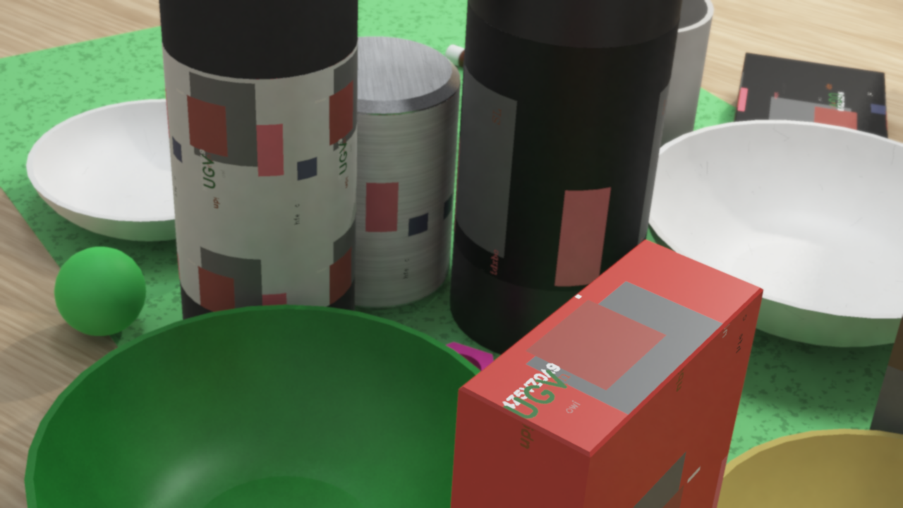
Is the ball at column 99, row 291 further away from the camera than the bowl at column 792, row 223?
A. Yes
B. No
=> B
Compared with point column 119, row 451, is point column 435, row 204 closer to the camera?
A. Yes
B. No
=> B
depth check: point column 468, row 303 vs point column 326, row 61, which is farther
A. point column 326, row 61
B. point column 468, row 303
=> B
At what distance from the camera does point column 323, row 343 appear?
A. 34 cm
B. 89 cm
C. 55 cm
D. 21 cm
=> C
